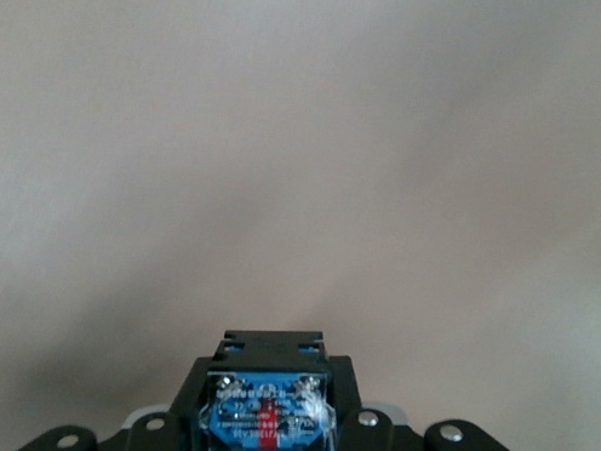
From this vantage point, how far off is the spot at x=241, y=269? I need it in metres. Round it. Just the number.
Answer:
0.39
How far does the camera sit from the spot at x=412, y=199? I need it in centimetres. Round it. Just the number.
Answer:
40
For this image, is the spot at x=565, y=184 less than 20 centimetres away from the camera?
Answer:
No
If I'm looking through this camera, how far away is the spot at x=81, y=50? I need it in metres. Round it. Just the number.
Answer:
0.33
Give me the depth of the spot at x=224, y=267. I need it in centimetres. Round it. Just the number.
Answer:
39
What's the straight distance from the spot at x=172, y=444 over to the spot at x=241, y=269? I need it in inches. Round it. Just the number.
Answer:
11
